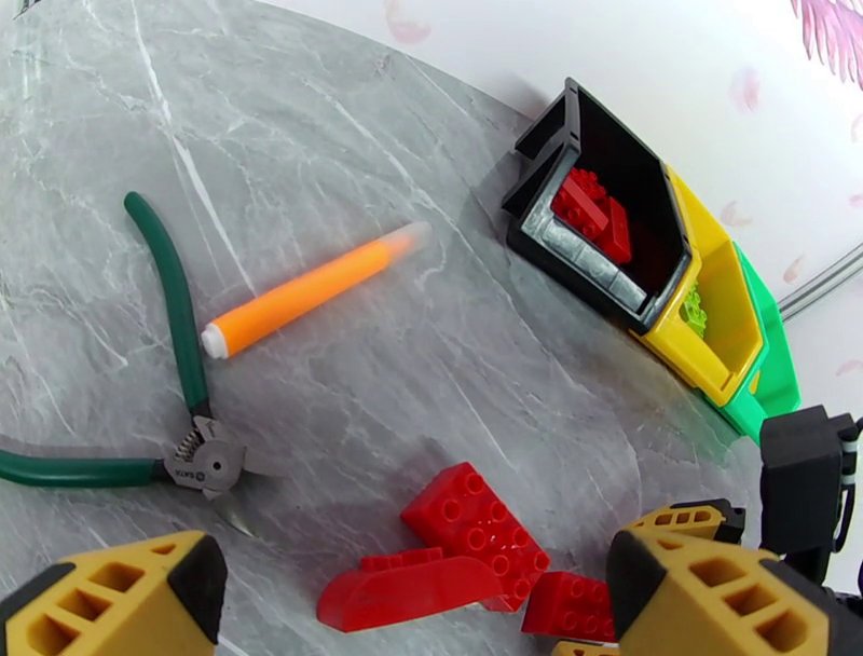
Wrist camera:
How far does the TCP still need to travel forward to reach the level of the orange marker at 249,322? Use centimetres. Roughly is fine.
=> That'd be 9 cm.
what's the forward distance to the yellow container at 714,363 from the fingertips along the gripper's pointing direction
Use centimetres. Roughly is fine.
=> Looks like 20 cm.
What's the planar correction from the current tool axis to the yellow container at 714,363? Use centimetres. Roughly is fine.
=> Shift 23 cm right and 7 cm down.
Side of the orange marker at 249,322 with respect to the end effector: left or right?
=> Looks like left.
